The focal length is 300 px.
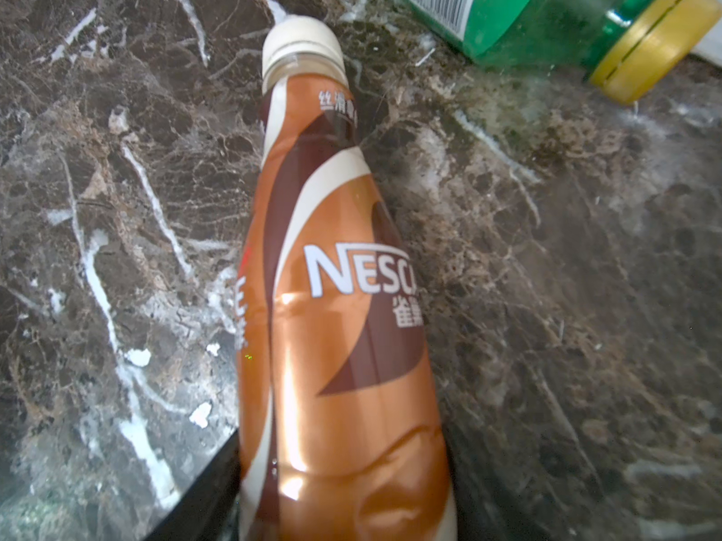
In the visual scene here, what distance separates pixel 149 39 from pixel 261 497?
22.2 centimetres

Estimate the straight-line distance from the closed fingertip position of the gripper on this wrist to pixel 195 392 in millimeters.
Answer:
73

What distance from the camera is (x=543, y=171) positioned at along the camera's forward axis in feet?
0.44

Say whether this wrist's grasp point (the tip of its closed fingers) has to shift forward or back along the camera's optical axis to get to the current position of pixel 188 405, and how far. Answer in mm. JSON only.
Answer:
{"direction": "forward", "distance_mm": 30}

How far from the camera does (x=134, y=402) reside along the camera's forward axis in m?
0.13

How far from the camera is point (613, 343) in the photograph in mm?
119

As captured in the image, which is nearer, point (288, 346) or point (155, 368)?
point (288, 346)

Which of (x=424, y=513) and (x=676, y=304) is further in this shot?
(x=676, y=304)

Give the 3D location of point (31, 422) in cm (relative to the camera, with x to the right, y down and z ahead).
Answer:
(-14.9, 6.4, 12.9)

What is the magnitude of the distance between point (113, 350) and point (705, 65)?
11.31 inches

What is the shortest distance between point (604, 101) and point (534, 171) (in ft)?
0.15

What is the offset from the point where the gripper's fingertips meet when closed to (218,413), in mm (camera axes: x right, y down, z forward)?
(-56, 6, 28)

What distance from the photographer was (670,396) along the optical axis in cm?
11.5

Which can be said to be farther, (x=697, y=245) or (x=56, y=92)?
(x=56, y=92)

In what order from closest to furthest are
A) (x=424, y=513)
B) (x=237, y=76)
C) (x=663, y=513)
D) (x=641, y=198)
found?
(x=424, y=513)
(x=663, y=513)
(x=641, y=198)
(x=237, y=76)

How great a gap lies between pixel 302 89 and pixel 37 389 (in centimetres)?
17.1

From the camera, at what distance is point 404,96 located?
0.15 metres

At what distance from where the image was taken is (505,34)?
0.12 metres

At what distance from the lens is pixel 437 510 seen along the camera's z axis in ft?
0.20

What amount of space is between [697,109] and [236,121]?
0.21 meters

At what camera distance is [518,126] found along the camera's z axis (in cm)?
13.9

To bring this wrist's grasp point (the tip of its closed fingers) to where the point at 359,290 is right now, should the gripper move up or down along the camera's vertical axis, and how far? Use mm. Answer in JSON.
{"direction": "up", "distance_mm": 46}

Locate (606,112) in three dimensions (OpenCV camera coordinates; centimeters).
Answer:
(10.7, -6.4, 13.8)

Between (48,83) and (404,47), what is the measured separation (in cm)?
20.5

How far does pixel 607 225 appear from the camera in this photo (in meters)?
0.13

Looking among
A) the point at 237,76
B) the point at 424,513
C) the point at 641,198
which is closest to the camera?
the point at 424,513

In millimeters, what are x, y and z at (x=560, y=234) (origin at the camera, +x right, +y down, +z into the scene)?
(81, -14, 129)
